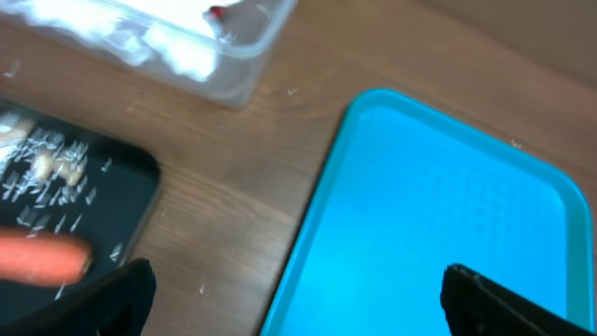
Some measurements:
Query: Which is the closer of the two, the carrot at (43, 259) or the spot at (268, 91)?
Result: the carrot at (43, 259)
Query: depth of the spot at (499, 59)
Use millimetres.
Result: approximately 438 mm
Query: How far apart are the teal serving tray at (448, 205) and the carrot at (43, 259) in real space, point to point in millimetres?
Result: approximately 358 mm
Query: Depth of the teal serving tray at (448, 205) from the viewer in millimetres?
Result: approximately 325 mm
